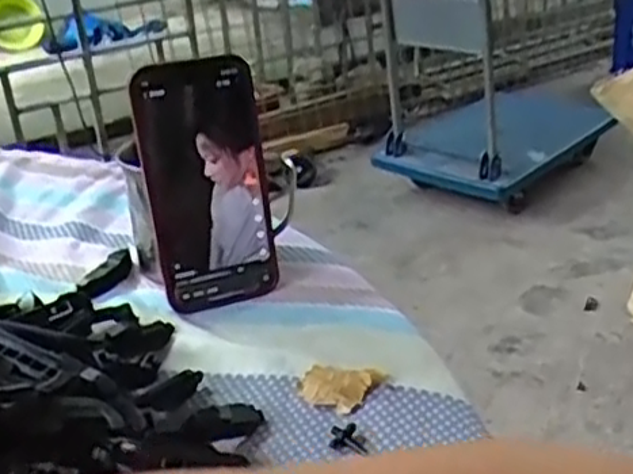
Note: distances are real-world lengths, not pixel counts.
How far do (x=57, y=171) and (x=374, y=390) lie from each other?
462mm

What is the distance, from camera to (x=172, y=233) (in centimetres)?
54.0

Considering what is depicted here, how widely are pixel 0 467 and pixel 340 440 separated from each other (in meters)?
0.161

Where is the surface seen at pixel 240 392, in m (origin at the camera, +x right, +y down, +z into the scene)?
(-0.043, 0.088, 0.470)

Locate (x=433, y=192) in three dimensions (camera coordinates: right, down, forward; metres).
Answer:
(0.350, -0.132, 2.468)

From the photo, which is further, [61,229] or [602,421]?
[602,421]

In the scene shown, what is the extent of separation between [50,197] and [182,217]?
252 mm

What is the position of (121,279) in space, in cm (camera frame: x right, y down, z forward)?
(-14.1, 3.1, 60.5)

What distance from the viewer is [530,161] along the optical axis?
8.212 feet

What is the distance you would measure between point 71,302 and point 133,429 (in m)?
0.140

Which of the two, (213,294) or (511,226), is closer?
(213,294)

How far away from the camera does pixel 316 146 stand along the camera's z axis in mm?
2946

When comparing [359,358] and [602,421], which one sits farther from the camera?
[602,421]

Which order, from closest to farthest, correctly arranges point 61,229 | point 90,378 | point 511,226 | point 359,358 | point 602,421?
1. point 90,378
2. point 359,358
3. point 61,229
4. point 602,421
5. point 511,226

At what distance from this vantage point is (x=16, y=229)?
684 millimetres

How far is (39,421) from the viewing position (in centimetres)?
39.2

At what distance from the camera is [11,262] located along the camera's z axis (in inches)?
24.52

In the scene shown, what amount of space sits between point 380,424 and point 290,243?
0.735ft

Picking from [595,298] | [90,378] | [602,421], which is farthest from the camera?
[595,298]

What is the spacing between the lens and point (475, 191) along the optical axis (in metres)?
2.426

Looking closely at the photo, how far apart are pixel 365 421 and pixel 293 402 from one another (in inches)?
1.71

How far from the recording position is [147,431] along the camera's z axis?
1.287 ft

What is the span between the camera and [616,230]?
2.406m
